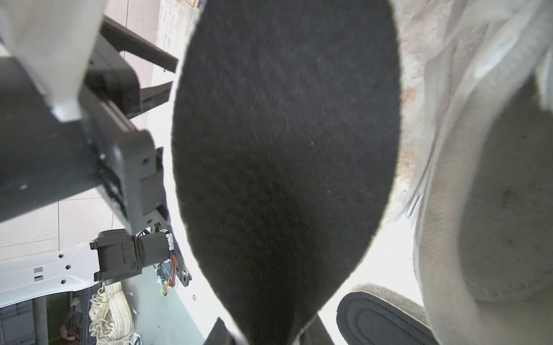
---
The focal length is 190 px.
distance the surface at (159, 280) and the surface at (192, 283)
0.122 metres
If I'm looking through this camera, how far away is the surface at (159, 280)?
0.468 metres
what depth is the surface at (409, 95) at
0.168 metres
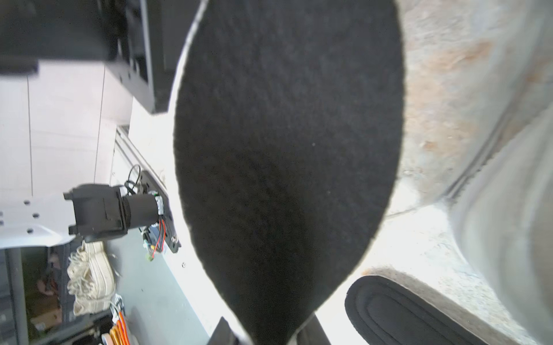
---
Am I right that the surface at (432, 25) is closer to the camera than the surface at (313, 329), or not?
No
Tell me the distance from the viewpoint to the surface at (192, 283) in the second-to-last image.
0.406 metres
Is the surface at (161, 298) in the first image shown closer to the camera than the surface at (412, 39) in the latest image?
No
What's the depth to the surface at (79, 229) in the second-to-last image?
0.616 metres
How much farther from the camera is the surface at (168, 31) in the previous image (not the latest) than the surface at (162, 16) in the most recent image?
0.365 metres
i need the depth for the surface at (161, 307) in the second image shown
0.451 metres
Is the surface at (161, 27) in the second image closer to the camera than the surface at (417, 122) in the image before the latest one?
Yes
